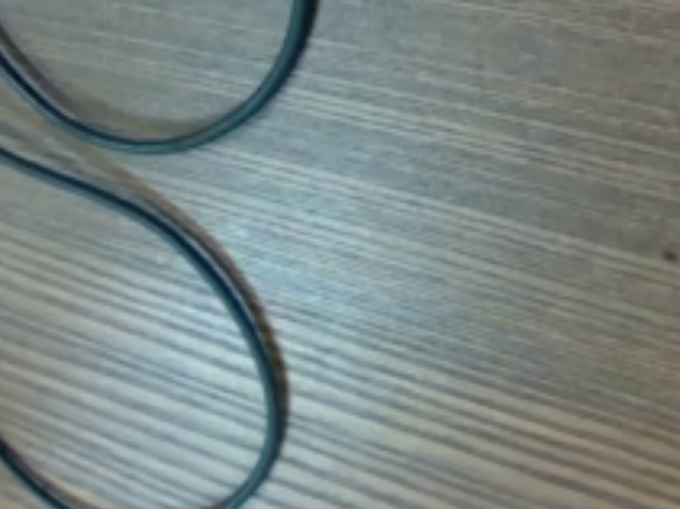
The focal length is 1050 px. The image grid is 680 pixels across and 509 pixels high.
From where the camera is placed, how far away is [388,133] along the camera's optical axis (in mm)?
248

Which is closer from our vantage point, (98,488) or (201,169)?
(201,169)

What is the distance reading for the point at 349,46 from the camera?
242 mm

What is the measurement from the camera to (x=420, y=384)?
27.4cm

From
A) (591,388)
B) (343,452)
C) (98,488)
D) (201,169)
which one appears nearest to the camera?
(591,388)

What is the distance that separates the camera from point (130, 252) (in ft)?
0.985

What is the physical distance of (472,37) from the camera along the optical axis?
22.8 cm

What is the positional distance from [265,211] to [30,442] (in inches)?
5.66

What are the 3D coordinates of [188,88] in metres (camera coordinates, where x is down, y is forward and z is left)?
(-0.043, 0.268, 0.039)

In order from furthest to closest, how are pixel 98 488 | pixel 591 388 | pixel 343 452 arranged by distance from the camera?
pixel 98 488
pixel 343 452
pixel 591 388

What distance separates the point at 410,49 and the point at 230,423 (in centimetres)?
13.2

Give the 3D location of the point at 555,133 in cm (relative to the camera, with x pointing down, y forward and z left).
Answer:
(-2.7, 22.9, -4.7)

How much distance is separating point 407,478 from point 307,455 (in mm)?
31

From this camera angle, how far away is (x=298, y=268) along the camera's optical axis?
276mm

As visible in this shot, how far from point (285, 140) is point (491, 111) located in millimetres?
55

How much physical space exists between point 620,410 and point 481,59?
0.294 ft

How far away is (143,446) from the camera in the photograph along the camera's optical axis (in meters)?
0.333

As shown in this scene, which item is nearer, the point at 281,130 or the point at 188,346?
the point at 281,130

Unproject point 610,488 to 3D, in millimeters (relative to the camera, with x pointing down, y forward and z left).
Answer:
(57, 262, -66)

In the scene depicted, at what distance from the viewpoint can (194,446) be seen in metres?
0.322

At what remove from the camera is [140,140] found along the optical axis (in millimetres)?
282

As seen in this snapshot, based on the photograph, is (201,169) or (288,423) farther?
(288,423)

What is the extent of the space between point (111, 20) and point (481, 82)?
0.101m
